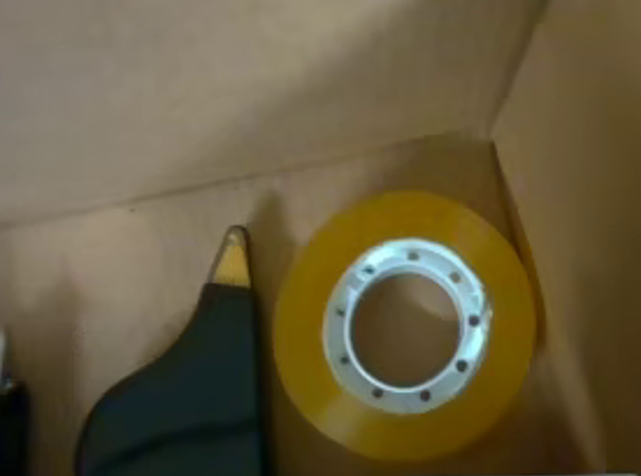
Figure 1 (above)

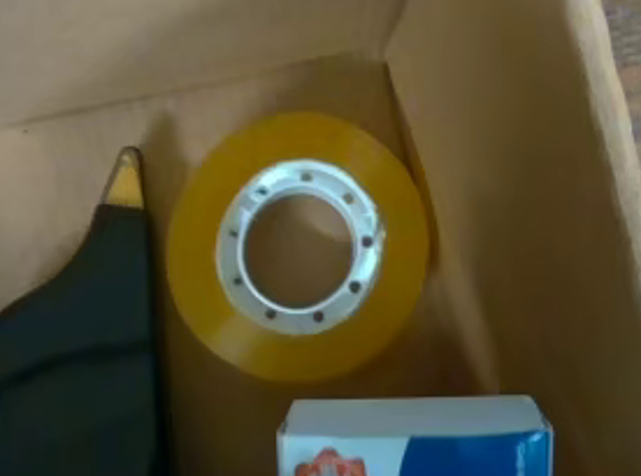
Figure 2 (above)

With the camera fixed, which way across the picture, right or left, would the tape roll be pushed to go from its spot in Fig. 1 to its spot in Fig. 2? left
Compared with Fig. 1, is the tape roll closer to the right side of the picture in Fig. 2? no
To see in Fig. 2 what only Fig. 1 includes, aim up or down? up
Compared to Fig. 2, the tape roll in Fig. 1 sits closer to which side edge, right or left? right
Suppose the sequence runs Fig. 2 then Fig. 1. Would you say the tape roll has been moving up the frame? no
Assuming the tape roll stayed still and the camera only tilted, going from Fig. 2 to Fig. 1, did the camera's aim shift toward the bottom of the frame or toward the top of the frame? toward the top of the frame
